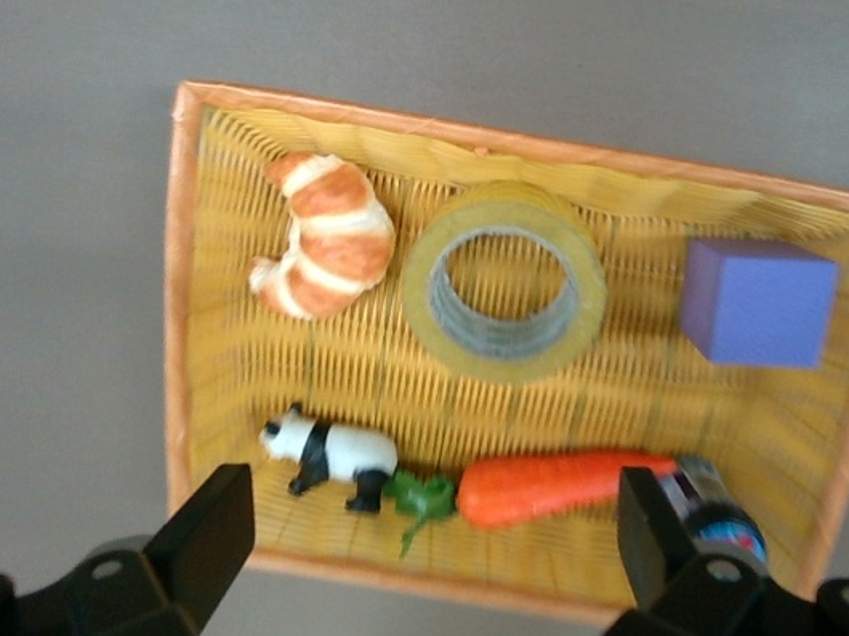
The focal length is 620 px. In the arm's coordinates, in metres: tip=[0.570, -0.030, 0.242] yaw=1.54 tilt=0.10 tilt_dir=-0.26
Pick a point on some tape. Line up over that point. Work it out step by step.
Tape: at (478, 345)
Where the gripper would land: (467, 293)
Gap right in the image ≈ 0.008 m
Gap up in the image ≈ -0.022 m
Image right, in the arm's axes = (cos(yaw), sin(yaw)) = (cos(1.54), sin(1.54)) = (0.031, 1.000)
Image up, in the arm's axes = (-sin(yaw), cos(yaw)) = (-1.000, 0.031)
Move = gap right × image right + gap up × image up = 0.008 × (0.031, 1.000) + (-0.022) × (-1.000, 0.031) = (0.022, 0.007) m
New position = tip + move = (0.570, -0.030) + (0.022, 0.007) = (0.592, -0.023) m
Length of the move = √(0.022² + 0.007²) = 0.023 m
Already lined up (within 0.02 m)? 0.023 ≥ 0.02, so no
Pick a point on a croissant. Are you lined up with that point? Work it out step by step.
Croissant: at (338, 252)
Where the gripper would land: (467, 293)
Gap right in the image ≈ -0.068 m
Gap up in the image ≈ 0.036 m
Image right, in the arm's axes = (cos(yaw), sin(yaw)) = (cos(1.54), sin(1.54)) = (0.031, 1.000)
Image up, in the arm's axes = (-sin(yaw), cos(yaw)) = (-1.000, 0.031)
Move = gap right × image right + gap up × image up = -0.068 × (0.031, 1.000) + 0.036 × (-1.000, 0.031) = (-0.038, -0.067) m
New position = tip + move = (0.570, -0.030) + (-0.038, -0.067) = (0.532, -0.097) m
Length of the move = √((-0.038)² + (-0.067)²) = 0.077 m
Lined up (within 0.02 m)? 0.077 ≥ 0.02, so no
